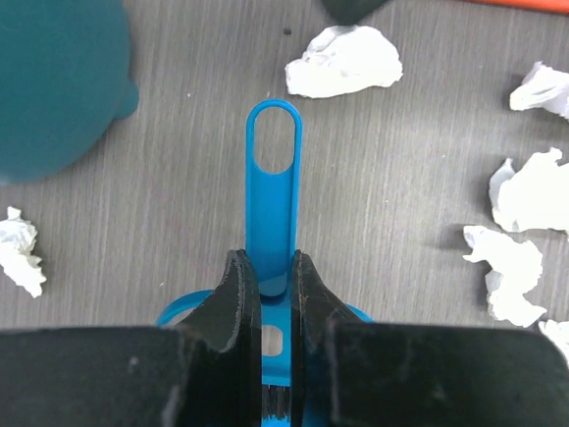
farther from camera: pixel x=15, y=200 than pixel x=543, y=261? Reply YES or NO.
YES.
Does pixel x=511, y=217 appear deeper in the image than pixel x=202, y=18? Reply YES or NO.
NO.
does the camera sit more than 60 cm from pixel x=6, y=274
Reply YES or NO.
NO.
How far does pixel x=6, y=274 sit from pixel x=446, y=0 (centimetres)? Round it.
42 cm.
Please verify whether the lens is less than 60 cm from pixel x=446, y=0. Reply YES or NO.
YES.
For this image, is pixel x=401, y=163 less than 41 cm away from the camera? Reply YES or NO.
YES.
